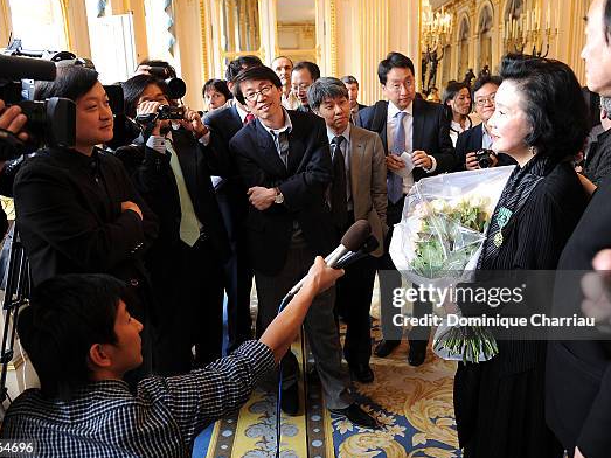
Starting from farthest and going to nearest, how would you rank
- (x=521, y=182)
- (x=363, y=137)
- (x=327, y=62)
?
1. (x=327, y=62)
2. (x=363, y=137)
3. (x=521, y=182)

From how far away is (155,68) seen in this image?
2.22 meters

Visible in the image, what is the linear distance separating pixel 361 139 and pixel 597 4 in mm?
1646

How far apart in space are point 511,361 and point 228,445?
4.28 feet

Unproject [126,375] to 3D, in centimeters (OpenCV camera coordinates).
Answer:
(-62, 51, 178)

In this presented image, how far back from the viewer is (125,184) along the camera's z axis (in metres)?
1.66

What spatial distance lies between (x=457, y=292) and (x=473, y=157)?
123 cm

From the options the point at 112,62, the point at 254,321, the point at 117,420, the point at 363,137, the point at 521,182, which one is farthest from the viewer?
the point at 112,62

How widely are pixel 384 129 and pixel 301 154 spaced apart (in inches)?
34.3

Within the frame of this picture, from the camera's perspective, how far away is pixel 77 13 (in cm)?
545

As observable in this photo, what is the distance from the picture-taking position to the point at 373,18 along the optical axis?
774 centimetres

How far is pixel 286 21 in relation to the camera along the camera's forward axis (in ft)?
27.0

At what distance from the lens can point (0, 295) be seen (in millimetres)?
2119

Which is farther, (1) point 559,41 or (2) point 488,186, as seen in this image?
(1) point 559,41

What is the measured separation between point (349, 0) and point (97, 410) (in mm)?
8333

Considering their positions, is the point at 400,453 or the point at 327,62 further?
the point at 327,62

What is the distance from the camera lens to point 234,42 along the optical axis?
8.32 metres

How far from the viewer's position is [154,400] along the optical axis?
98cm

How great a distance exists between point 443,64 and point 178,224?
12.4 m

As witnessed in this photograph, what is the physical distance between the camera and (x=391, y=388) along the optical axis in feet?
8.44

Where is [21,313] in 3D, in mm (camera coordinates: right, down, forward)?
(-537, 160, 977)

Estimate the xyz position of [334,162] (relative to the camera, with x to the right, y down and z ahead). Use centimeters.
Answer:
(14, -32, 248)

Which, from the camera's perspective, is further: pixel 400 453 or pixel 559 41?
pixel 559 41
